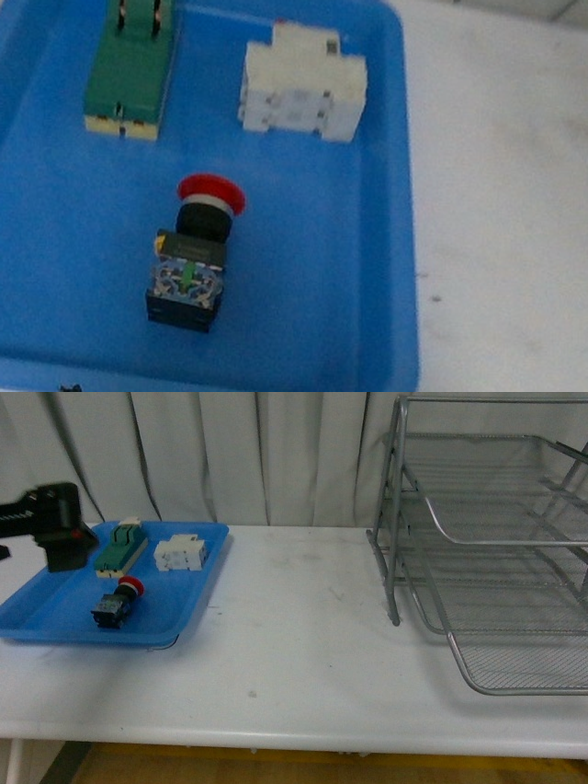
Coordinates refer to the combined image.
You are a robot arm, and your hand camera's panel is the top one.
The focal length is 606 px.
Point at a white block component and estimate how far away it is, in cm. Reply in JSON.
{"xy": [303, 83], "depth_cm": 36.9}
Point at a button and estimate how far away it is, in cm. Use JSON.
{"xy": [191, 258], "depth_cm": 29.8}
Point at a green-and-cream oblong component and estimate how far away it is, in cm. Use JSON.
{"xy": [135, 55], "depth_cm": 37.2}
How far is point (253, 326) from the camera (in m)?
0.319
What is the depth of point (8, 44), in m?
0.356
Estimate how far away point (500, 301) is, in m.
0.354
